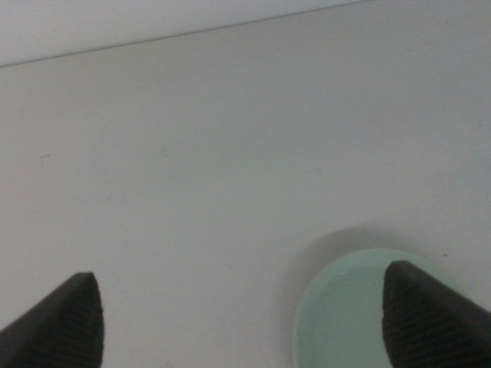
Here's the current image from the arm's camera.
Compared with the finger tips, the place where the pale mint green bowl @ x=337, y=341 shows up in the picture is lower.
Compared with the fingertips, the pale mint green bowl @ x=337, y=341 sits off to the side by 9.1 cm right.
